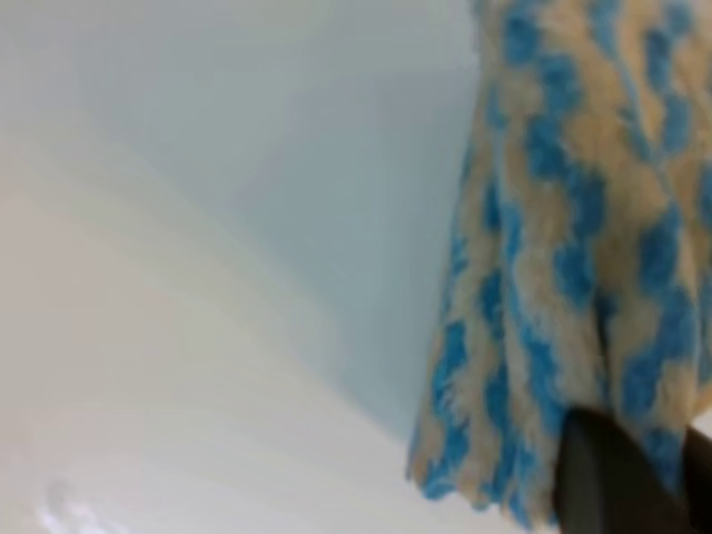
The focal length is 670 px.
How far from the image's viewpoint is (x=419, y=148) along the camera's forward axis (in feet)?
0.588

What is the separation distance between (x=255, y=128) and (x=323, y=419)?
0.281 ft

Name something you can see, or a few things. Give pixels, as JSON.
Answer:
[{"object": "blue zigzag weave", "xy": [555, 221]}]

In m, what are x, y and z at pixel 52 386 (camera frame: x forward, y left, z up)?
(0.219, 0.094, -0.032)

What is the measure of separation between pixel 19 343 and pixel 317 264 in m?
0.105

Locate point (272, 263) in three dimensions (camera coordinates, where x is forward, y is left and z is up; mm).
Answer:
(193, 21, 7)

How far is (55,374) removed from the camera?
0.218m

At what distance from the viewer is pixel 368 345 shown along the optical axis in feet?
0.619

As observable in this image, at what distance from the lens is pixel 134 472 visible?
216 millimetres

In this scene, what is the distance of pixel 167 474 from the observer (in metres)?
0.213

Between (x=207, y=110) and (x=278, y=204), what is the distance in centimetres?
3.4

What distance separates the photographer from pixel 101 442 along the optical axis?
0.217 metres

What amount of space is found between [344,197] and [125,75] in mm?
75

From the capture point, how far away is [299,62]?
7.30 inches

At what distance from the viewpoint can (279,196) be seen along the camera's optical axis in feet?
0.623
